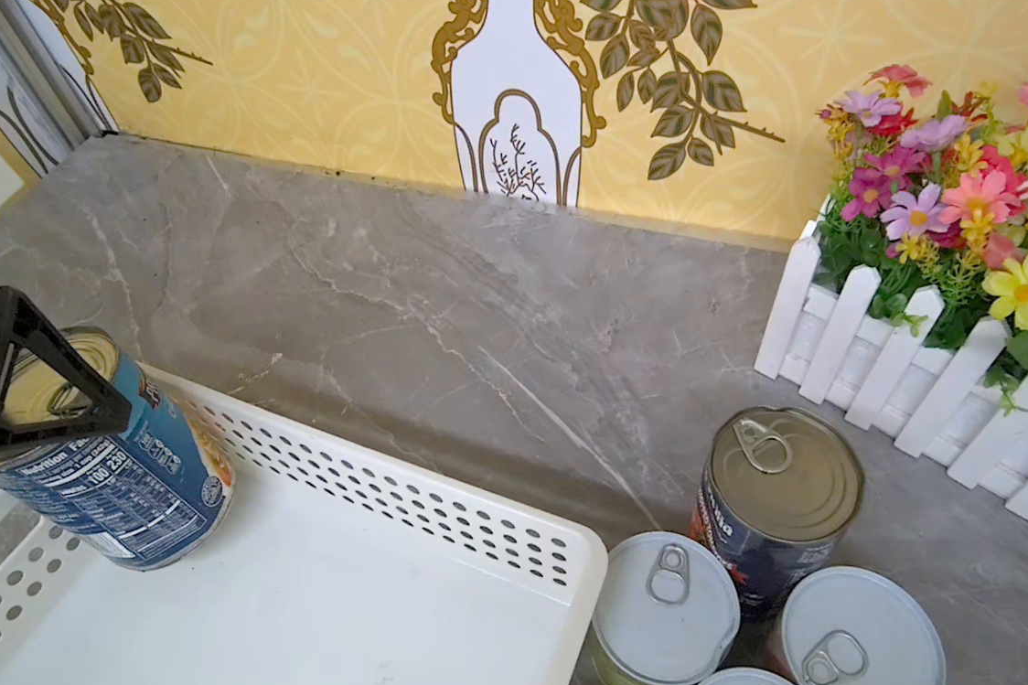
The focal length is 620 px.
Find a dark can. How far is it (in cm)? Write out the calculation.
Position in the image: (783, 482)
Opposite edges: (716, 554), (834, 432)
Apparent span = sqrt((834 - 716)**2 + (554 - 432)**2) = 170 px
Real span ~ 8.2 cm
Depth = focal length * real span / apparent span = 620 * 8.2 / 170 = 29.9 cm
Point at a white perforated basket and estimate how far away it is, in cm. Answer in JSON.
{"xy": [369, 626], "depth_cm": 37.4}
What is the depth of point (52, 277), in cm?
55.8
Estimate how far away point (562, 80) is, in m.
0.53
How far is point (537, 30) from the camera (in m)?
0.51
